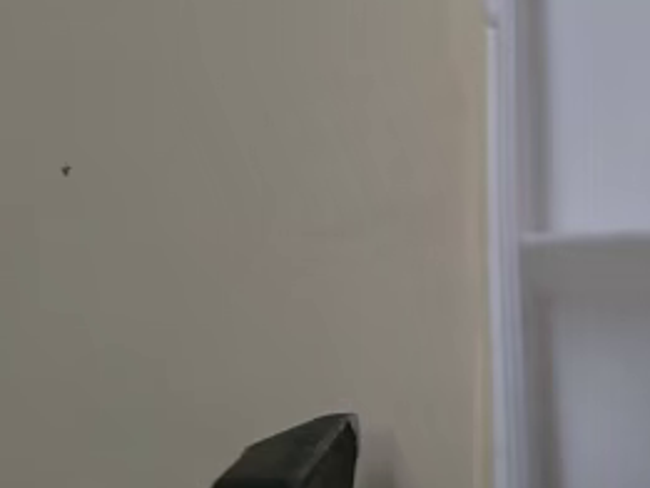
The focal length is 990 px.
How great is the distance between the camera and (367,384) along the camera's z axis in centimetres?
10.9

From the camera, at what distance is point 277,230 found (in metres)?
0.120

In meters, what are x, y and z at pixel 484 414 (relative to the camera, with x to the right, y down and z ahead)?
(0.017, 0.019, 0.105)

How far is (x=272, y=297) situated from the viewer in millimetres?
116

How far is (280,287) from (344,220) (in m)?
0.011

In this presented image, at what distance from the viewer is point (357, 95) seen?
0.125 meters

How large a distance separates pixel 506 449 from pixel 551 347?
1.4cm

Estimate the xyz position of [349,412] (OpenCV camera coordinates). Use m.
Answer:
(0.003, 0.019, 0.108)

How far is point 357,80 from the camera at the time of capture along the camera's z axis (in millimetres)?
126

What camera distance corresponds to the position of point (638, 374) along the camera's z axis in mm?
103

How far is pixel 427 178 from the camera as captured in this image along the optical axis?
0.119 metres

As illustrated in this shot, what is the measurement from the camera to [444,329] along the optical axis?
11.0cm

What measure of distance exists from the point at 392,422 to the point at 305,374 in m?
0.012

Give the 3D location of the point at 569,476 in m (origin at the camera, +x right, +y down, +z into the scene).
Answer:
(0.026, 0.024, 0.100)

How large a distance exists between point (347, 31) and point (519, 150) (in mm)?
29

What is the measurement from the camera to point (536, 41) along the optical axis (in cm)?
12.3
